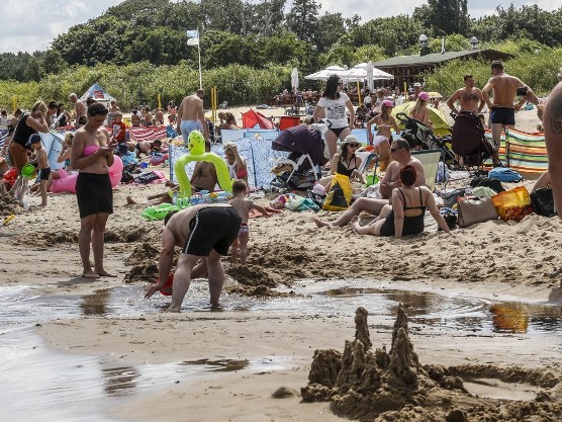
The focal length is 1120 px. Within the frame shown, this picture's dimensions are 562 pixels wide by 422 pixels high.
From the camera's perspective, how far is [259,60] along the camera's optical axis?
65691 millimetres

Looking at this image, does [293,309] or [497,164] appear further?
[497,164]

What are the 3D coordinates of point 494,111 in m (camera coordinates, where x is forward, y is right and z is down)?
(15.63, 2.99, -1.38)

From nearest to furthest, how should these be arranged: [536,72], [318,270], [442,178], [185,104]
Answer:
[318,270], [442,178], [185,104], [536,72]

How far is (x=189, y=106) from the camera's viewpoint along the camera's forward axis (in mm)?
18526

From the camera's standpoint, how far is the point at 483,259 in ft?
35.4

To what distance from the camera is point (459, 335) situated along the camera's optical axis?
750 centimetres

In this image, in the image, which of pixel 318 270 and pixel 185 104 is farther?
pixel 185 104

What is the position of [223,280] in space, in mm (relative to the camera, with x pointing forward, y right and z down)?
(9269, -471, 575)

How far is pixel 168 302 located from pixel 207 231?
1009mm

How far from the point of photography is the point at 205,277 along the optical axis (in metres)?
10.5

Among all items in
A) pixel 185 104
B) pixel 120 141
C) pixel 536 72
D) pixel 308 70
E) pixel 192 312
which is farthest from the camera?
pixel 308 70

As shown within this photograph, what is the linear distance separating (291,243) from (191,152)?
2.89m

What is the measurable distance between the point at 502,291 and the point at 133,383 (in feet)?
15.1

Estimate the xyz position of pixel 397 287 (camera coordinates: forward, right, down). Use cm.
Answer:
(1015, 106, 69)

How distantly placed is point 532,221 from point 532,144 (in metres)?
3.86

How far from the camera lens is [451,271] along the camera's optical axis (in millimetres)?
10592

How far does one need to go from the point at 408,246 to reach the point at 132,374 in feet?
19.3

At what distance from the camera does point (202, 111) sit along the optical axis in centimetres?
1882

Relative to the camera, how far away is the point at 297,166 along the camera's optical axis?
16021 mm

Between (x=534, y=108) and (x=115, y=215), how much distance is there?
19.9m

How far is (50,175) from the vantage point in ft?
59.3

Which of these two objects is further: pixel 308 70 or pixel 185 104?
pixel 308 70
